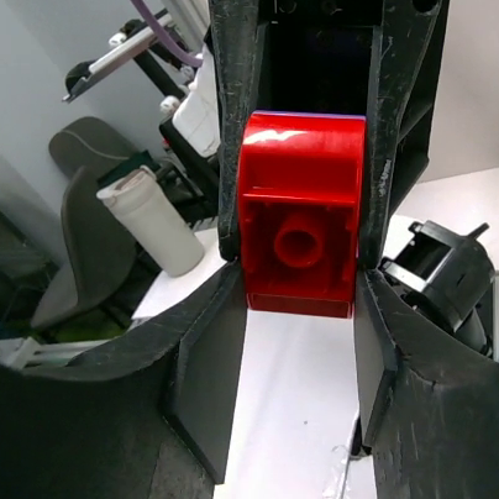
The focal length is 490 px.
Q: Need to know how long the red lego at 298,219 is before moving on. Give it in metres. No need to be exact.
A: 0.06 metres
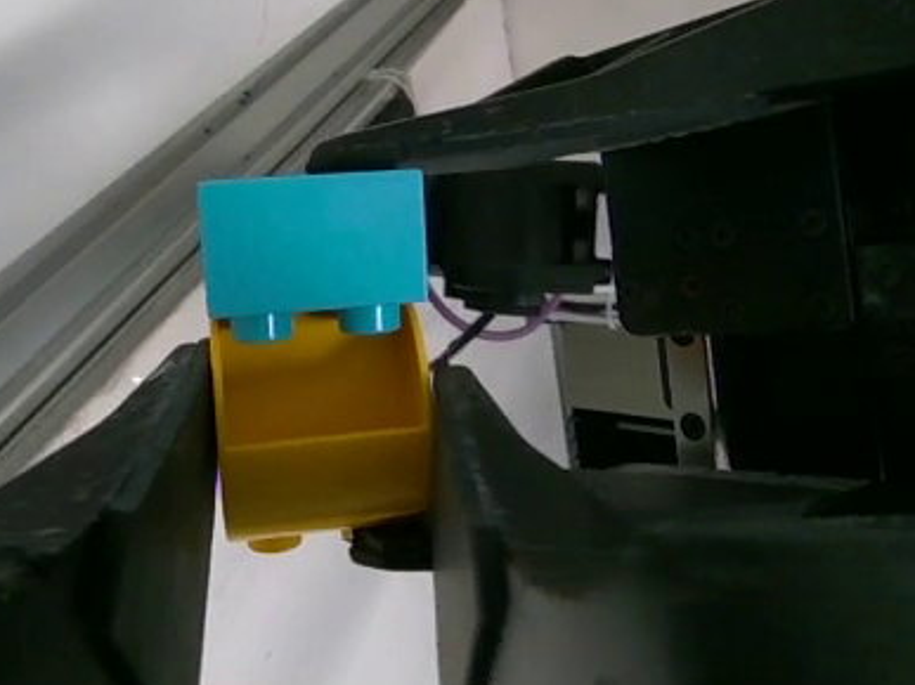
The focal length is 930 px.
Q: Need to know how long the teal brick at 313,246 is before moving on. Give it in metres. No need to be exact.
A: 0.03 metres
